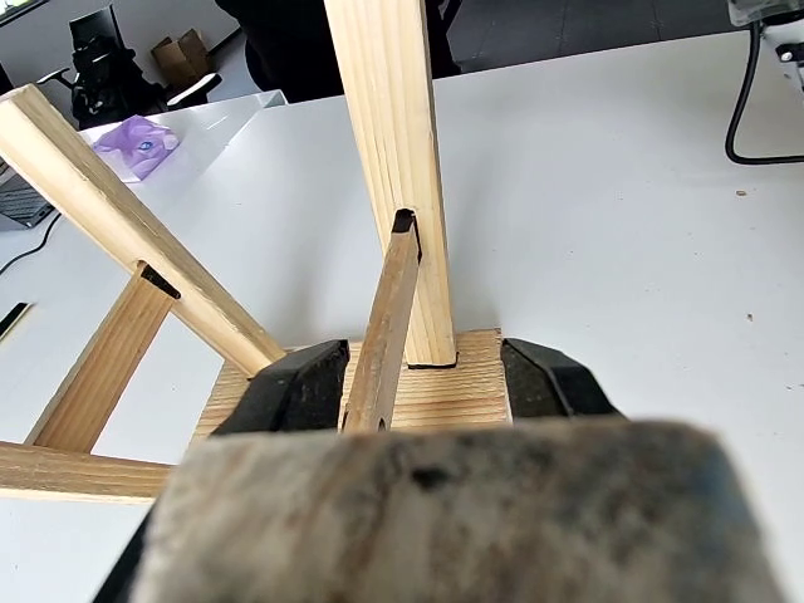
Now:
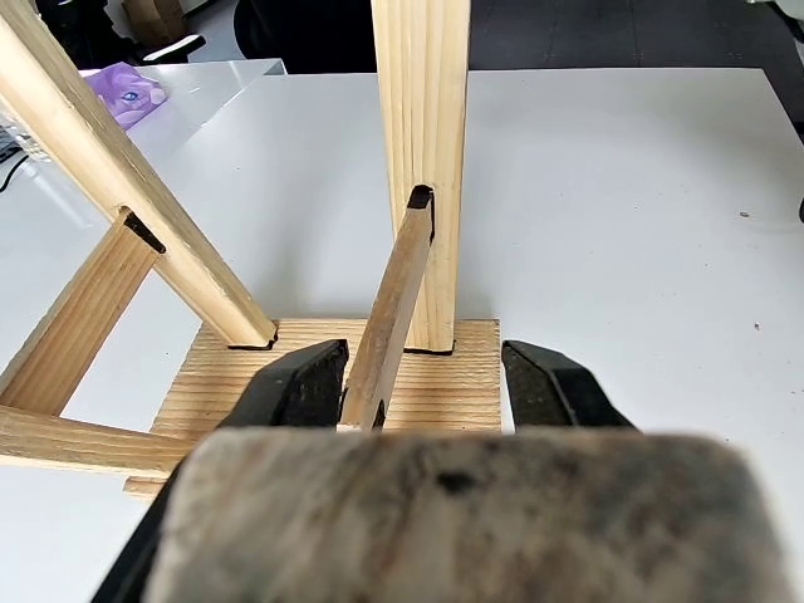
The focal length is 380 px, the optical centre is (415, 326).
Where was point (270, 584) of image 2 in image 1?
on the gripper
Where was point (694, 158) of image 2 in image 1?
[686, 140]
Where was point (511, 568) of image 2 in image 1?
on the gripper
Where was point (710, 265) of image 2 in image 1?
[700, 254]
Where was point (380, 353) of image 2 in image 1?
moved
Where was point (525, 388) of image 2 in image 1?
on the gripper
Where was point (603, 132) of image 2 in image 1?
[590, 123]
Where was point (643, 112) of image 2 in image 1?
[634, 96]
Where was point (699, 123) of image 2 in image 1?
[693, 100]
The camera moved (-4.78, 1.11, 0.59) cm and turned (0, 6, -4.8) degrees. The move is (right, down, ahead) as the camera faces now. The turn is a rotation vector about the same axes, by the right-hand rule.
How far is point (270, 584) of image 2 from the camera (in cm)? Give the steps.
In image 1: it moves with the camera, so can't triangulate
Estimated depth ≈ 4.2 cm
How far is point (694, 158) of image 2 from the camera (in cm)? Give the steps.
In image 1: (686, 140)
Lens distortion: small
With the camera's turn undone = (686, 140) rotated by (0, -6, 4.8) degrees = (643, 173)
Shift in x = 643 - 694 = -51 px
Pixels from centre = 643 - 415 = 228 px
Depth = (focal length × move right - pixels from centre × move ahead) / shift = (380 × (-4.78) - 228 × 0.59) / (-51) = (-1816.4 - 134.52) / (-51) = -1950.92 / (-51) = 38.3 cm
